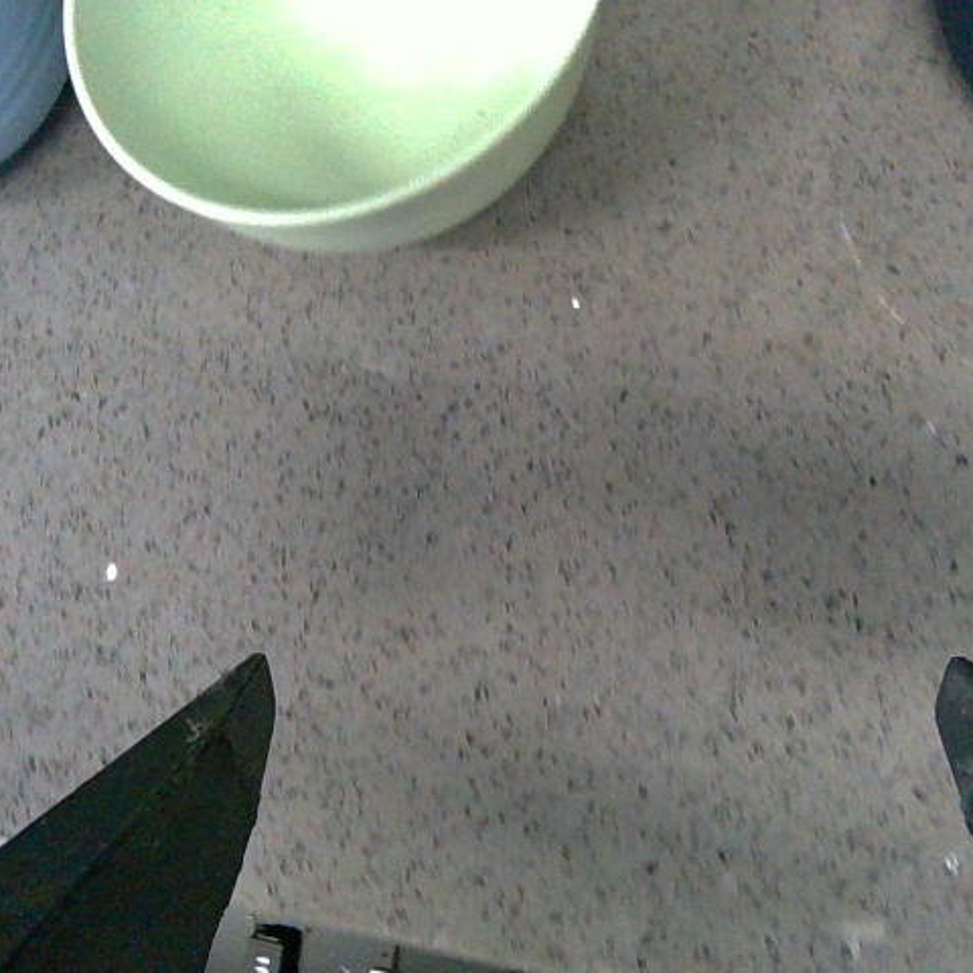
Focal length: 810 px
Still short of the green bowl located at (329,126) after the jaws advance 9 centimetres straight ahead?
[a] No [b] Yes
b
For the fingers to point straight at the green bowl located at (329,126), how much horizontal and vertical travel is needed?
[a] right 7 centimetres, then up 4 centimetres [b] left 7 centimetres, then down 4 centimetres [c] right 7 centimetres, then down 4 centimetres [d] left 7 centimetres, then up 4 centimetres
d
